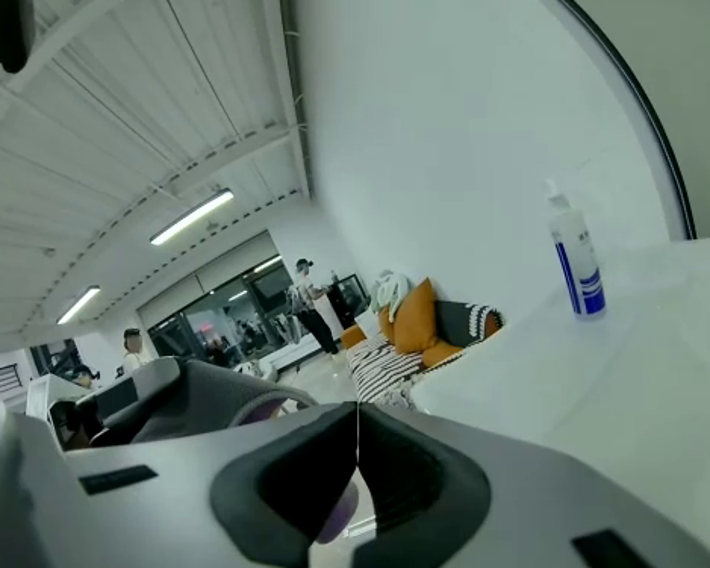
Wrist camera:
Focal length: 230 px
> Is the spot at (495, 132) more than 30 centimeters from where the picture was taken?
yep
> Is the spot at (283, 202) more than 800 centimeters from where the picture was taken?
nope
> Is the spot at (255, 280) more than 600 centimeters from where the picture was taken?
nope
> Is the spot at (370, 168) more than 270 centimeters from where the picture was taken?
nope
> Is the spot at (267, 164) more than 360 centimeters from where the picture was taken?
nope
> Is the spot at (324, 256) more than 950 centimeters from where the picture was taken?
nope
